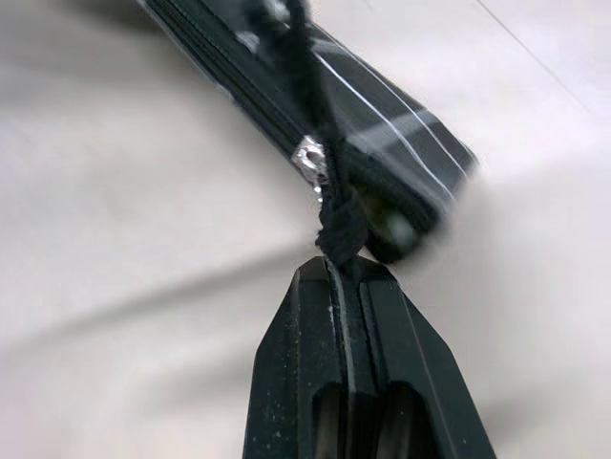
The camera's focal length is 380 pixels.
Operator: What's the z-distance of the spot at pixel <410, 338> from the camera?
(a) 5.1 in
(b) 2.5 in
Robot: b
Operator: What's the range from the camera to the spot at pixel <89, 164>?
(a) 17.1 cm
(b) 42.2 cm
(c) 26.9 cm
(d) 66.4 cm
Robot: a
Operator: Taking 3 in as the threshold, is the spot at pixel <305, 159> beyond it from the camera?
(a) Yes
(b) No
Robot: a
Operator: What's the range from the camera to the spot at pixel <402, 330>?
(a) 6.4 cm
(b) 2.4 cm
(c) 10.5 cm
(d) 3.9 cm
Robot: a
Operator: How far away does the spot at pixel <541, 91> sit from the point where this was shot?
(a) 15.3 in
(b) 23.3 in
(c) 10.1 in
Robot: c
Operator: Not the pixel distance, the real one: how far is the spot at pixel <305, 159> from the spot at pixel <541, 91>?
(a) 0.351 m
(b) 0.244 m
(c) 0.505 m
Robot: b
